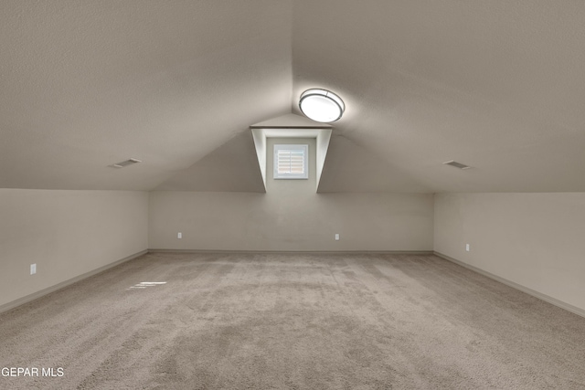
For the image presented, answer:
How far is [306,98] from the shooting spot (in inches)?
112

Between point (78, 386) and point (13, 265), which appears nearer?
point (78, 386)

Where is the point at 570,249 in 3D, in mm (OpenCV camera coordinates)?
(3006, 592, 3096)

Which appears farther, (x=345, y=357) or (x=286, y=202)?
(x=286, y=202)

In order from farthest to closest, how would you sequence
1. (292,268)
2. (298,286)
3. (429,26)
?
(292,268) > (298,286) > (429,26)

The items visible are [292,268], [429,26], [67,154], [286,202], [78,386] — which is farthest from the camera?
[286,202]

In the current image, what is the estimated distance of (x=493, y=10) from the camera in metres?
1.26

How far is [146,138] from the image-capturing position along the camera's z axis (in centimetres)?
293

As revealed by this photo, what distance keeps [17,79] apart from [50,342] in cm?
202

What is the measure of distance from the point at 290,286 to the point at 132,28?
3257 millimetres

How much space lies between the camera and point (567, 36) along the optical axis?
1.26m

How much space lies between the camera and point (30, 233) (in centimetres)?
324

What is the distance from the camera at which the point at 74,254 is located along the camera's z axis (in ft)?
12.8

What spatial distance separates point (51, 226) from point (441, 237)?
6.34 meters

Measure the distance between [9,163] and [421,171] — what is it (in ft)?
15.7

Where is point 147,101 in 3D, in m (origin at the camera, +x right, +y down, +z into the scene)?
(-1.11, -0.72, 2.20)

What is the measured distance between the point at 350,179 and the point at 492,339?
330 cm

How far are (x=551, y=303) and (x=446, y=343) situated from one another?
6.25ft

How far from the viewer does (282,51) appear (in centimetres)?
212

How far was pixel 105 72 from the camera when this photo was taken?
167 cm

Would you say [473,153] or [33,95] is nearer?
[33,95]

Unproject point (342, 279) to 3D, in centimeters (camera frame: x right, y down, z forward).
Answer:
(72, 123, 416)

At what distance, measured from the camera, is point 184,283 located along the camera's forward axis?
3914mm
